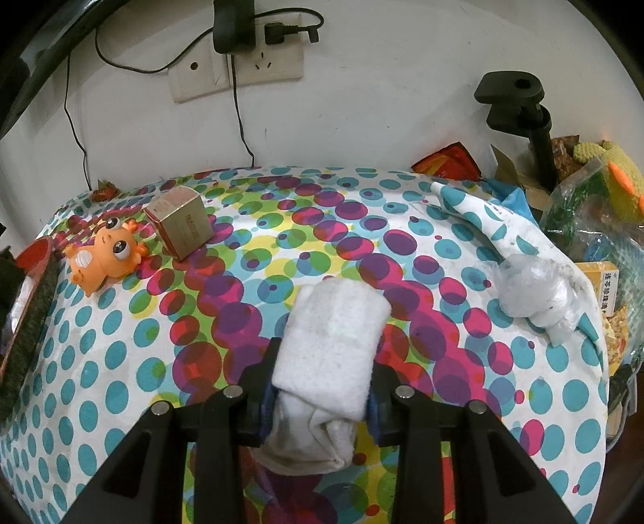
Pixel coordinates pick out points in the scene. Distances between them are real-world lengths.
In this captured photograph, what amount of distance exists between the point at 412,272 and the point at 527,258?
3.40 inches

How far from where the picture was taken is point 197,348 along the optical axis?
0.136 m

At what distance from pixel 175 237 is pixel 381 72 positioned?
261mm

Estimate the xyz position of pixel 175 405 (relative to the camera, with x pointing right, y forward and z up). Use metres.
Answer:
(-0.081, 0.111, -0.072)

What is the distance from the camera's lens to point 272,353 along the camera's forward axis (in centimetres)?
9.8

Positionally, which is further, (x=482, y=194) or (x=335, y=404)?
(x=482, y=194)

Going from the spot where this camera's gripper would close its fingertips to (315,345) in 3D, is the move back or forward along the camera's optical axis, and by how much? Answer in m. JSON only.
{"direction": "back", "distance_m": 0.046}

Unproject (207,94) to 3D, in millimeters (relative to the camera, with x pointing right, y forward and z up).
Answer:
(-135, 218, 224)

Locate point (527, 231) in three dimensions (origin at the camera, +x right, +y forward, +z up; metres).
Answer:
(0.173, 0.146, 0.039)

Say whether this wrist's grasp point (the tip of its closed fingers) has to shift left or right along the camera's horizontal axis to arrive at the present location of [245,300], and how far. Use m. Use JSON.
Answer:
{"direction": "left", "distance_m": 0.049}

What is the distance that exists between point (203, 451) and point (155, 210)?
0.186 metres

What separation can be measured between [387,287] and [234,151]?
0.263m

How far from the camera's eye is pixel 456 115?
209 mm

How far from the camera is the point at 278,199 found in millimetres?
239

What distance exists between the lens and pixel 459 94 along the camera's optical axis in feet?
0.615

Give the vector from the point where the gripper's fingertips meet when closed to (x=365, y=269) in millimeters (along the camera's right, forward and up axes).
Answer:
(32, 42, 43)

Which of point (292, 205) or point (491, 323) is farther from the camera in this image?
point (292, 205)

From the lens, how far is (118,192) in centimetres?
32.7

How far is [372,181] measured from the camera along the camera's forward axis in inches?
10.11

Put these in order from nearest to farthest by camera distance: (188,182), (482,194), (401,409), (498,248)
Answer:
(401,409), (498,248), (482,194), (188,182)

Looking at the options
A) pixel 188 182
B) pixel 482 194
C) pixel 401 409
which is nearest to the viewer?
pixel 401 409

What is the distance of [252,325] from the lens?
0.480 feet

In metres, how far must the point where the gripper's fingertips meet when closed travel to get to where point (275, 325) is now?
0.032

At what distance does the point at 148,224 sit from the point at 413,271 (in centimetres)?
28.1

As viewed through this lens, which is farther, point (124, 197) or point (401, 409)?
point (124, 197)

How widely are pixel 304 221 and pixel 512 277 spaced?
0.170 m

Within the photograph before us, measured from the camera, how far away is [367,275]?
0.548 ft
